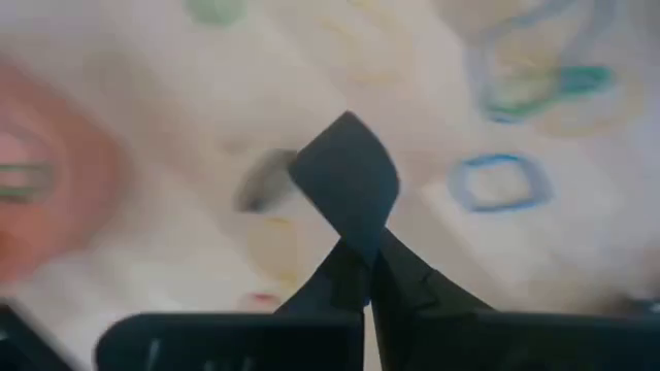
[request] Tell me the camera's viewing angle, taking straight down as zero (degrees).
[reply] 9 deg
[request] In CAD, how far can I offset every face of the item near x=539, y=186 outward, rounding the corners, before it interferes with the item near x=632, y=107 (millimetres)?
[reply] 21 millimeters
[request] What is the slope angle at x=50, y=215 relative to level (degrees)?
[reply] 8 deg
